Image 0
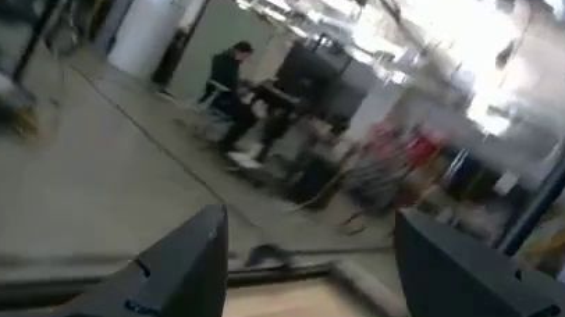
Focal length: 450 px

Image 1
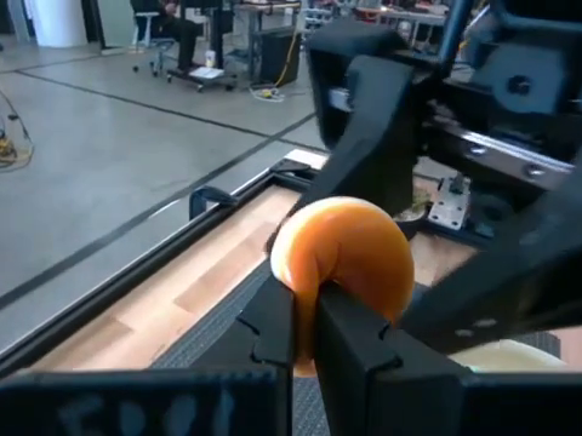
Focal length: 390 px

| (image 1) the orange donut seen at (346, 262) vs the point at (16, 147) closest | the orange donut seen at (346, 262) |
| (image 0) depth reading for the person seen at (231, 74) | 453 centimetres |
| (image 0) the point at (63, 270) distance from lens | 183 centimetres |
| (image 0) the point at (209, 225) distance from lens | 9 centimetres |
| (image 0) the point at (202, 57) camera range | 477 centimetres |
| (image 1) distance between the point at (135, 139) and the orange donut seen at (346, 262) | 323 centimetres |
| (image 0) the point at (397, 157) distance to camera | 413 centimetres |
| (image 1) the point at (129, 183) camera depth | 243 centimetres |
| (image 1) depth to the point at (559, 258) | 10 centimetres |
